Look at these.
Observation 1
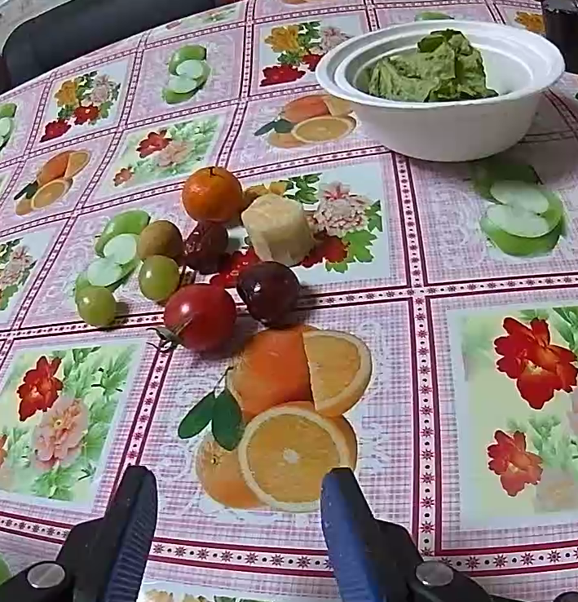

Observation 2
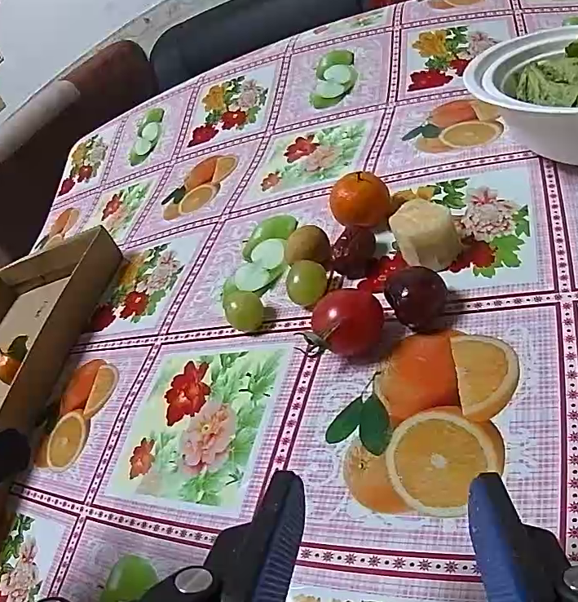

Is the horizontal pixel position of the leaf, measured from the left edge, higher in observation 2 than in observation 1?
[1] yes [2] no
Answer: [1] yes
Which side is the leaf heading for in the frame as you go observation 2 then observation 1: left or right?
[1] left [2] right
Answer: [1] left
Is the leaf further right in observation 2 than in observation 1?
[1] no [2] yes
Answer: [2] yes
